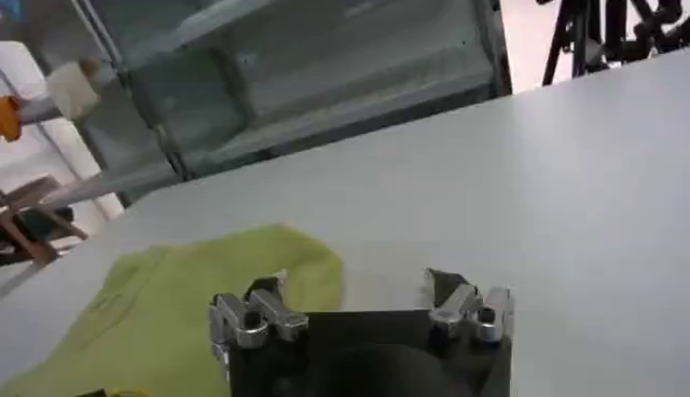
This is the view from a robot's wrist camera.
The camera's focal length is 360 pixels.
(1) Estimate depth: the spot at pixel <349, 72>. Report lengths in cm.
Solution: Looks like 130 cm.
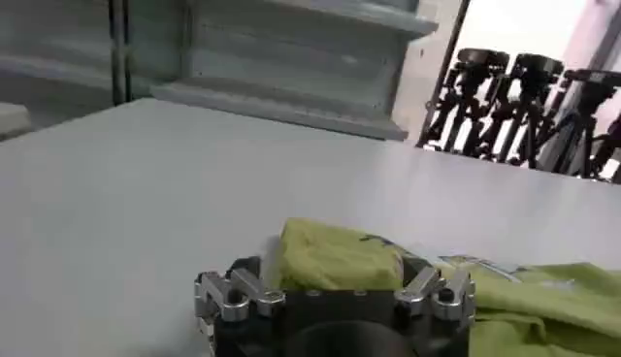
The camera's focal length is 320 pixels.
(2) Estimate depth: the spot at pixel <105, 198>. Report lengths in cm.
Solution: Looks like 29 cm.
